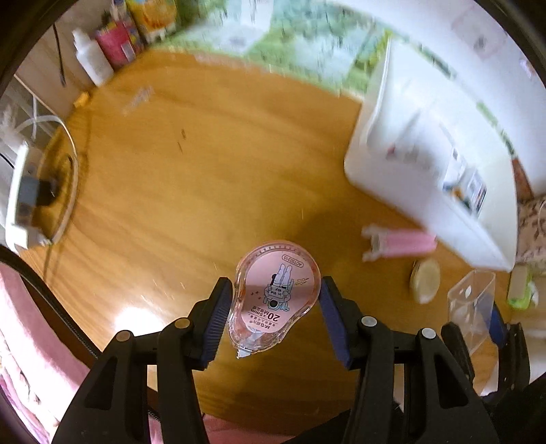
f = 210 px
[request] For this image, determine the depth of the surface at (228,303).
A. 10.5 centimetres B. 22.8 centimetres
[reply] A. 10.5 centimetres
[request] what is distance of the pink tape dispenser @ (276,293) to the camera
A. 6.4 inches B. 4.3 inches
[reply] B. 4.3 inches
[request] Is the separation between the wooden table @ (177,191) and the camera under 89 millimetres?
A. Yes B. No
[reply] B. No
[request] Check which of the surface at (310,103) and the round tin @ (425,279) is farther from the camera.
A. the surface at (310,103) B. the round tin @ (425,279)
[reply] A. the surface at (310,103)
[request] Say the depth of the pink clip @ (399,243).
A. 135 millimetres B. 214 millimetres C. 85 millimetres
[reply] B. 214 millimetres
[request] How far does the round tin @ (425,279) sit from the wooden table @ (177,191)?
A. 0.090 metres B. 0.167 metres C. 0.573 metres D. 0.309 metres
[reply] D. 0.309 metres
